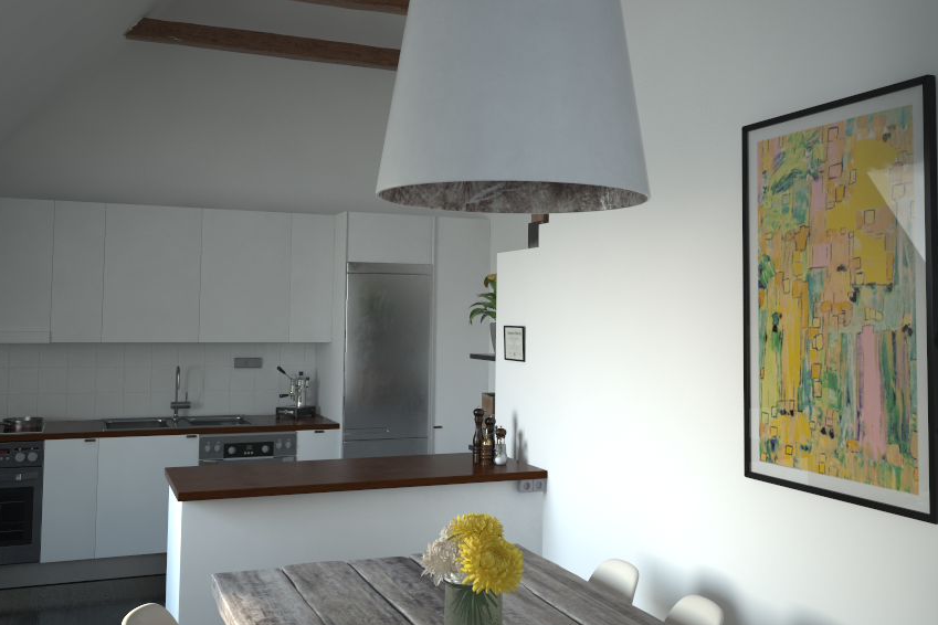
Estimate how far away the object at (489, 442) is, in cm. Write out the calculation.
Edge pixels: (489, 420), (488, 465)
Real span ≈ 22.4 cm
Span in pixels = √((489 - 488)² + (465 - 420)²) = 45 px
Focal length ≈ 980 px
Depth = focal length · real span / span in pixels = 980 · 22.4 / 45 = 487.8 cm
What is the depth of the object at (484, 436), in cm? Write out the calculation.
Edge pixels: (483, 409), (480, 464)
Real span ≈ 28.0 cm
Span in pixels = √((483 - 480)² + (464 - 409)²) = 55 px
Depth = focal length · real span / span in pixels = 980 · 28.0 / 55 = 498.9 cm
